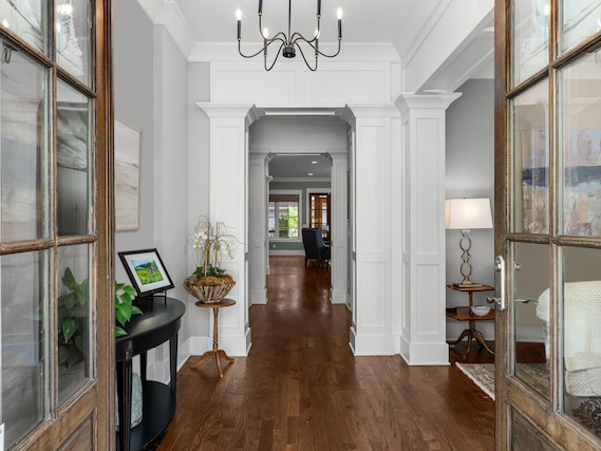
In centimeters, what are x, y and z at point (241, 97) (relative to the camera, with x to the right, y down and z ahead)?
(-56, -120, 402)

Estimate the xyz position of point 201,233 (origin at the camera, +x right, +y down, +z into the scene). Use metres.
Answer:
(-0.85, 0.07, 3.65)

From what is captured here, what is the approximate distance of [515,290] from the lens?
1.40 meters

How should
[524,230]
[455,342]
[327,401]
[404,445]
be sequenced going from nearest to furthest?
[524,230]
[404,445]
[327,401]
[455,342]

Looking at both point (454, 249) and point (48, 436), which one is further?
point (454, 249)

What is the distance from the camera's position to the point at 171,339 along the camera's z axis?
2620 millimetres

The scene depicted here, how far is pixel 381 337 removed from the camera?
4007 millimetres

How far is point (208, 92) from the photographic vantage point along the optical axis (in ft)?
13.1

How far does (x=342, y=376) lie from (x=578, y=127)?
2.76m

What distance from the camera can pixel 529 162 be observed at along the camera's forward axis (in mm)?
1340

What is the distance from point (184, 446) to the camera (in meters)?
2.35

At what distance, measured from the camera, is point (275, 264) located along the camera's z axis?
1209 cm

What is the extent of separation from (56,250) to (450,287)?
142 inches

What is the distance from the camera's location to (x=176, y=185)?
11.8ft

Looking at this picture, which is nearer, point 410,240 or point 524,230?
point 524,230

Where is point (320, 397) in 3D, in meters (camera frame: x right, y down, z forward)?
(0.14, 1.21, 3.00)

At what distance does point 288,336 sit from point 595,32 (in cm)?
408

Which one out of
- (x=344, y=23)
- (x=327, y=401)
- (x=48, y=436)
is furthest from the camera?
(x=344, y=23)

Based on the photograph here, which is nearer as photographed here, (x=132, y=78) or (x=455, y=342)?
(x=132, y=78)

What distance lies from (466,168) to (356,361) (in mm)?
2197

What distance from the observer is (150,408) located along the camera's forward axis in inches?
98.3

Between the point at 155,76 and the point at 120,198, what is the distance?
3.53 ft

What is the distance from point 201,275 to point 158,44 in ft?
6.09
